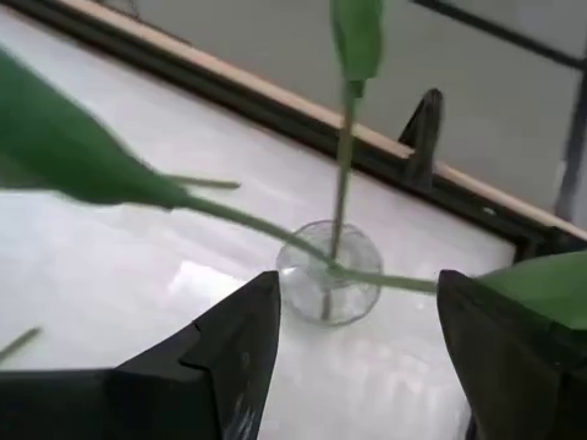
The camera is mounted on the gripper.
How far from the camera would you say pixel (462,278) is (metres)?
It's about 0.095 metres away.

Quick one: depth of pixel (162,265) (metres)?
The depth is 0.305 metres.

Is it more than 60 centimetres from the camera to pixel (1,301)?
nope

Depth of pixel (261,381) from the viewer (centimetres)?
Close to 8.5 centimetres.

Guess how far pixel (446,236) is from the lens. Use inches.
It's roughly 12.8 inches from the lens.

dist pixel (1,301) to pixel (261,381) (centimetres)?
Roughly 28.6 centimetres in a straight line.

